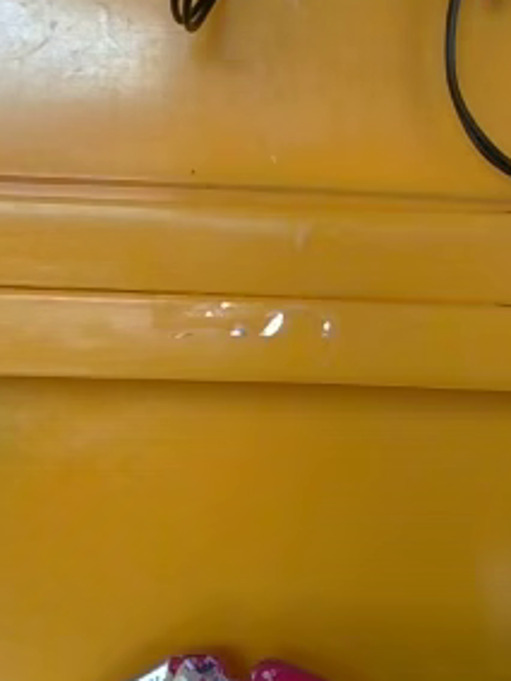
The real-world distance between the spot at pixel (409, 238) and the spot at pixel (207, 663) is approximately 0.122 m.
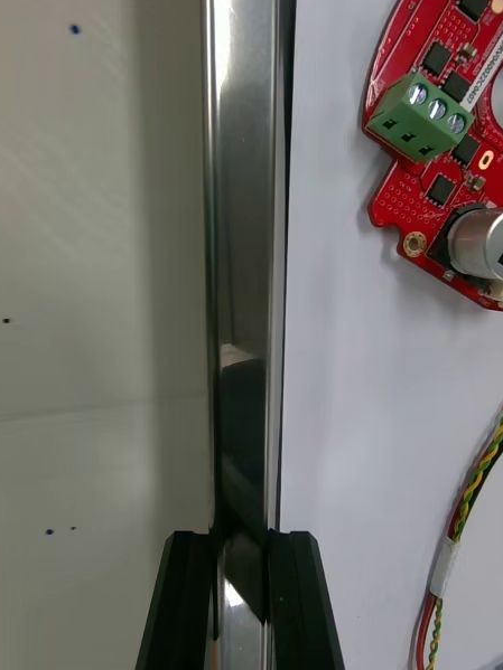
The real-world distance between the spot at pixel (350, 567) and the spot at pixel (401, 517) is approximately 0.025 m.
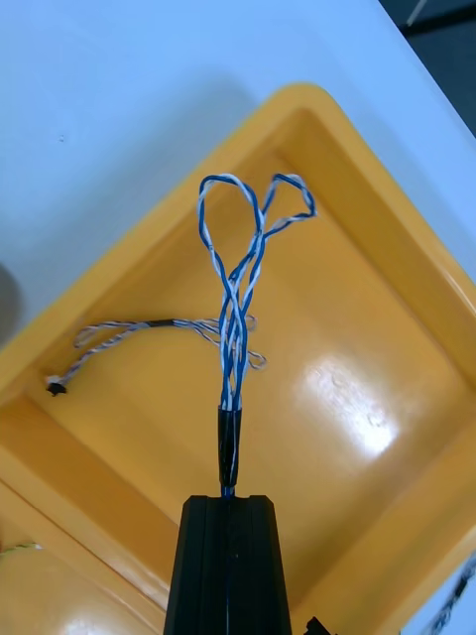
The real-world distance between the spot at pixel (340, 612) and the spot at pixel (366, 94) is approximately 0.414 m.
